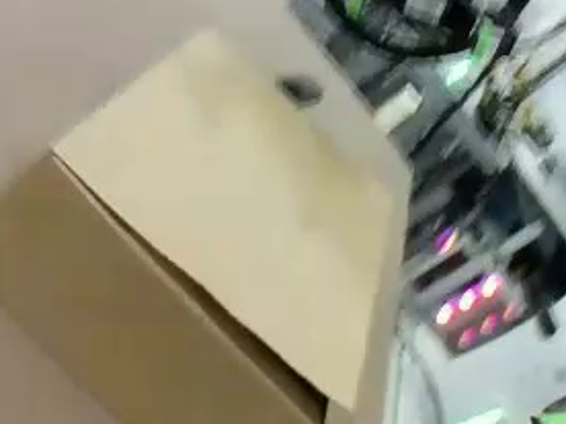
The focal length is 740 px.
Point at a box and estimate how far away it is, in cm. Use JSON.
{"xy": [195, 248], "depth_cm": 33.5}
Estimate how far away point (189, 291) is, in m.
0.319
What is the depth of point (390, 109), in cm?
142.5
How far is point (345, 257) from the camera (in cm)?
45.3
